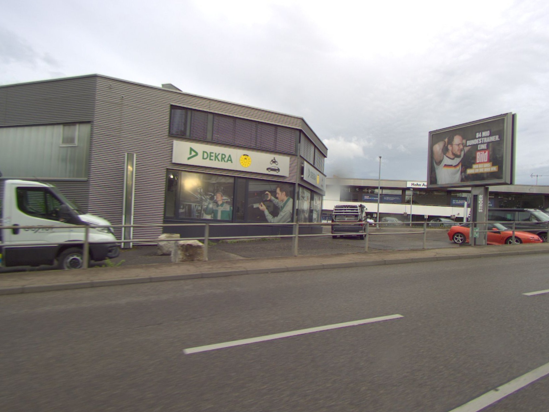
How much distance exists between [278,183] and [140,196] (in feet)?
23.3

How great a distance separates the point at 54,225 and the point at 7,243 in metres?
1.45

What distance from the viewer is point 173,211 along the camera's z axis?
64.0 ft

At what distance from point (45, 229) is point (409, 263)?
8951mm

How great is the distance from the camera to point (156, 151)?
15.2 meters

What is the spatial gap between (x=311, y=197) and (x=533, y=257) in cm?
1388

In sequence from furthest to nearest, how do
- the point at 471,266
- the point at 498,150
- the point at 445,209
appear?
1. the point at 445,209
2. the point at 498,150
3. the point at 471,266

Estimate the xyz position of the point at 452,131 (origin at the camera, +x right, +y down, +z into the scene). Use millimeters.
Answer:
(8395, -3398, 16381)

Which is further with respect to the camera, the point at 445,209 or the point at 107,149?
the point at 445,209

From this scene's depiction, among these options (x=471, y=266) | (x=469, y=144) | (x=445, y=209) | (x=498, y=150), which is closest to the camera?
(x=471, y=266)

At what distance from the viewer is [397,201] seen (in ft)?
158

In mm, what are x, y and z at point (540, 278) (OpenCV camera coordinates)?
(5654, 1494, 7399)

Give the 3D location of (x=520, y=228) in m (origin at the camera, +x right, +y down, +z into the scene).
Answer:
(12.66, 1.12, 17.89)

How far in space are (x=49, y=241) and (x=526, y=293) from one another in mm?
8927

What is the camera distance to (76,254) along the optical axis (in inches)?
314

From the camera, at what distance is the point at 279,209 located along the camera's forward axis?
60.2 feet

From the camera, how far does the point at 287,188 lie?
60.8ft

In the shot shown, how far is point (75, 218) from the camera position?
785cm

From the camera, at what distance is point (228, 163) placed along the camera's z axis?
1670 centimetres

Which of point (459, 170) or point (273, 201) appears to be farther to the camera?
point (273, 201)

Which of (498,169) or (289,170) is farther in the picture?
(289,170)

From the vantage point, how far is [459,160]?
1602 centimetres

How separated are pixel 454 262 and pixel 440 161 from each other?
29.6 ft
